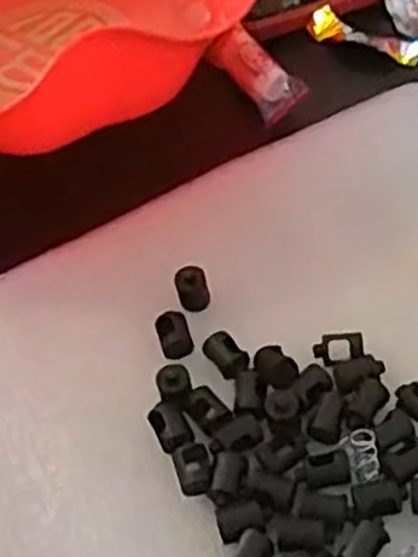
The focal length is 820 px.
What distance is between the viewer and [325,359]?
24.2 cm

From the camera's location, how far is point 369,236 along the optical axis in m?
0.27

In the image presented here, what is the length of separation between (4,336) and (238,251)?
8.0 centimetres

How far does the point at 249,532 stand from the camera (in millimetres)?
207

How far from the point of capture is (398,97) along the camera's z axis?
316 mm

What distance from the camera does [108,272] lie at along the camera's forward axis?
0.28 m

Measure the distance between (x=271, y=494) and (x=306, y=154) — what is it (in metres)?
0.13

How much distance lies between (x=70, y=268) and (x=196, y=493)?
96mm

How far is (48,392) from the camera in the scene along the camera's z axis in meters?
0.25

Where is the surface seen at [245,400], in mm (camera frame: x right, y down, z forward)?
(10, 35, 231)

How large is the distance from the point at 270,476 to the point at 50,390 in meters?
0.08

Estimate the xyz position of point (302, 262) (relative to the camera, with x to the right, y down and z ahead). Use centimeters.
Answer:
(3.0, -0.5, 26.7)

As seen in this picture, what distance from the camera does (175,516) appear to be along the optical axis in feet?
0.72

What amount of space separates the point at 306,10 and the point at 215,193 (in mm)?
112

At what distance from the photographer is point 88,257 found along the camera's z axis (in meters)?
0.28

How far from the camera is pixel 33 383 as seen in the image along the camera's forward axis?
25.8cm

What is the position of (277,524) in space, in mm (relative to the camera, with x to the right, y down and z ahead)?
(18, 64, 209)
